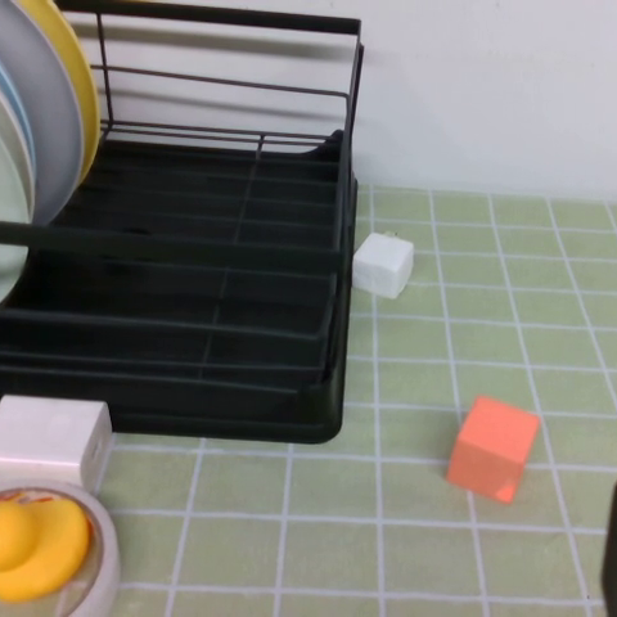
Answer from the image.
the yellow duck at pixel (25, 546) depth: 35.4cm
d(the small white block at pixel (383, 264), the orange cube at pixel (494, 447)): 18.1cm
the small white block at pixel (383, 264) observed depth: 54.9cm
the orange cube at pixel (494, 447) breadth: 3.9cm
